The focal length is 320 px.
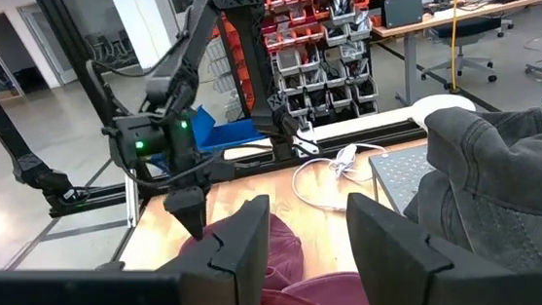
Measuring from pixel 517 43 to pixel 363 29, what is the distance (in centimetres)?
251.2

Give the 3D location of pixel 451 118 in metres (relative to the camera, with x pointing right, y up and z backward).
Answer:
(0.158, 0.030, -0.268)

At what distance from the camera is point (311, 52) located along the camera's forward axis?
7.539 feet

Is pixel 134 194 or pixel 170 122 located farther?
pixel 134 194

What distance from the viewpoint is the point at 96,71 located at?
664mm

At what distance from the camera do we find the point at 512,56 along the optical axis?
3.172 meters

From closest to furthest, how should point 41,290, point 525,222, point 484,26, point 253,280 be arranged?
point 41,290 → point 253,280 → point 525,222 → point 484,26

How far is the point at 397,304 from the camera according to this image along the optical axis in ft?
0.230

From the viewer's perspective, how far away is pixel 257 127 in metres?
0.725

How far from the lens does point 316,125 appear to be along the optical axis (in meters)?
2.522

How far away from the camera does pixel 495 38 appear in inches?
146.07

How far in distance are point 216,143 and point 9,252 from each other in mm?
1690

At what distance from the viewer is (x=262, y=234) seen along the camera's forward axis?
83 millimetres

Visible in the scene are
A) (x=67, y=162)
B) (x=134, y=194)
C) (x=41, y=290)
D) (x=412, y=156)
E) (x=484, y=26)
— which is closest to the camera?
(x=41, y=290)

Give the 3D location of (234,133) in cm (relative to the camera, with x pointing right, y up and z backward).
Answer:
(-32.2, 16.2, -275.7)

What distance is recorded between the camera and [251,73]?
0.672m

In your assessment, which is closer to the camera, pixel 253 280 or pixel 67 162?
pixel 253 280

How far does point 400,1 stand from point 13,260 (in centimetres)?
317.0

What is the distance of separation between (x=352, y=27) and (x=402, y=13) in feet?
1.130

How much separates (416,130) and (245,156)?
0.437m

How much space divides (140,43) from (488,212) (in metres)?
5.960

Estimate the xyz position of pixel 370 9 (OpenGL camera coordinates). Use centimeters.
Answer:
(71.2, 102.4, -221.4)

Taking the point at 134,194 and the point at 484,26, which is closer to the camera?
the point at 134,194
